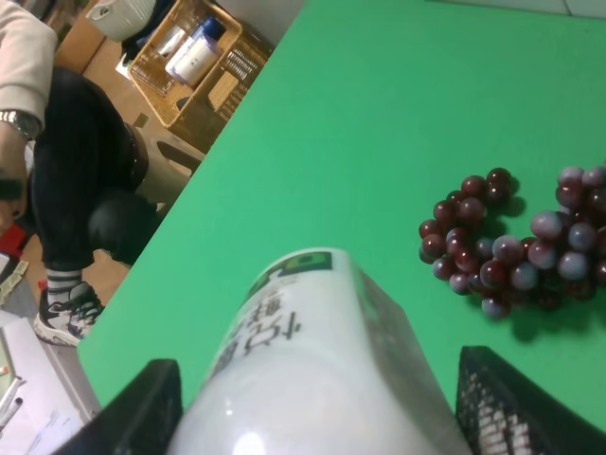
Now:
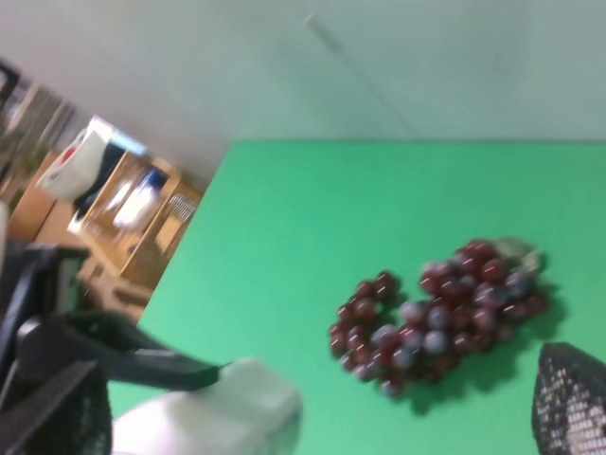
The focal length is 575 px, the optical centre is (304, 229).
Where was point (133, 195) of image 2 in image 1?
[187, 43]
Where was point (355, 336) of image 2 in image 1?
[456, 240]
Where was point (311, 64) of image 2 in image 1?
out of view
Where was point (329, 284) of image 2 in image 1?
[422, 174]
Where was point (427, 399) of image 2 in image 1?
[535, 326]
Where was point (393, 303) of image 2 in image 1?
[505, 209]
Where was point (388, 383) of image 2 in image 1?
[492, 300]
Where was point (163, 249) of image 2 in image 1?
[215, 108]
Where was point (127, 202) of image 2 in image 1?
[180, 50]
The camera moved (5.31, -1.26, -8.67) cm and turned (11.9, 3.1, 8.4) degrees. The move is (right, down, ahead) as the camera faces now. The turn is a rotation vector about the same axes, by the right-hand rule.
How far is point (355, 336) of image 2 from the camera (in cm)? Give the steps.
Match in image 1: (456, 240)
Lens distortion: small
Without the rotation = (456, 240) rotated by (-11.9, -3.1, -8.4) degrees = (435, 340)
Disparity in x = 435 - 355 = 80 px
Pixels from centre = 435 - 304 = 131 px
Depth = (focal length · move right - pixels from centre · move ahead) / disparity = (575 · 5.31 - 131 · (-8.67)) / 80 = (3053.25 - (-1135.77)) / 80 = 4189.02 / 80 = 52.4 cm
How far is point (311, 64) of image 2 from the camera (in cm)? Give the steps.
Match in image 1: out of view, so can't triangulate
Depth by eye ≈ 60.8 cm
